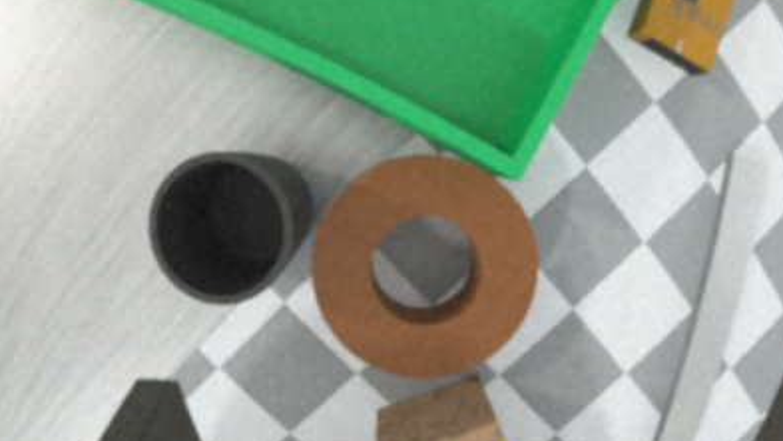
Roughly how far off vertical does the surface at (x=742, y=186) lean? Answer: approximately 90 deg
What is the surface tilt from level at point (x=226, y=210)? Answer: approximately 0 deg
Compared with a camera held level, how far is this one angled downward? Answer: approximately 83 deg
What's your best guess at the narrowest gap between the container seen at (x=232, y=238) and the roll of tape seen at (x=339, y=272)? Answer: approximately 3 millimetres
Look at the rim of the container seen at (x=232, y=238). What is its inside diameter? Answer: approximately 32 millimetres
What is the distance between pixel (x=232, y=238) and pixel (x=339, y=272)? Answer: approximately 38 millimetres
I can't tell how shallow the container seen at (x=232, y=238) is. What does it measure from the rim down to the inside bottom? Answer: approximately 40 millimetres
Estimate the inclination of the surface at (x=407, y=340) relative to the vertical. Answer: approximately 90 deg
